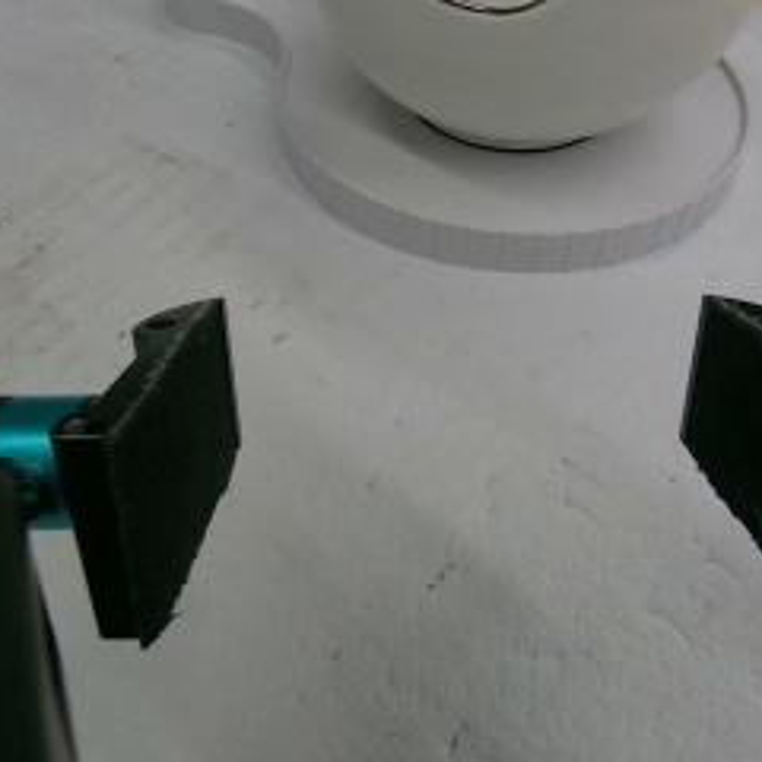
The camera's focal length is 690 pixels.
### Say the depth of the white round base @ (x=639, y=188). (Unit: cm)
Its depth is about 21.2 cm.

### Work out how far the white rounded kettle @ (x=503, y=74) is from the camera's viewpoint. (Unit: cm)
It's 18.0 cm away.

